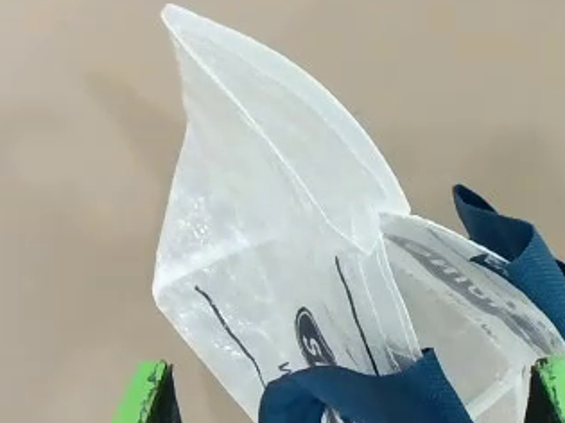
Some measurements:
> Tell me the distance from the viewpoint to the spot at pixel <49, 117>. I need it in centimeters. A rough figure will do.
40 centimeters.
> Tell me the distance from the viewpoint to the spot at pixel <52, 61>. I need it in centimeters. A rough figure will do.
40 centimeters.
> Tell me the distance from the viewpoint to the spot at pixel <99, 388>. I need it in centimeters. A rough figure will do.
42 centimeters.
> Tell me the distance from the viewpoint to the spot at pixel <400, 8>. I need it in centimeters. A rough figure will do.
44 centimeters.
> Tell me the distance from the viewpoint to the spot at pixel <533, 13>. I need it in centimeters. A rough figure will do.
47 centimeters.
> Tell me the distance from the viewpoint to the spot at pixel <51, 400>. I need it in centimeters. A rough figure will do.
41 centimeters.
